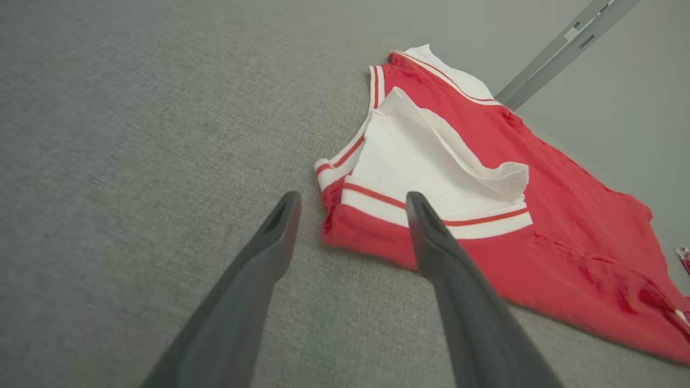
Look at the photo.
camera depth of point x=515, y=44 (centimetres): 61.2
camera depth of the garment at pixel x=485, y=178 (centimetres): 18.9
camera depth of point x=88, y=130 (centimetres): 12.5
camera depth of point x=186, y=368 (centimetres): 5.0
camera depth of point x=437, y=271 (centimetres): 7.8
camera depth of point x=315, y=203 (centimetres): 15.3
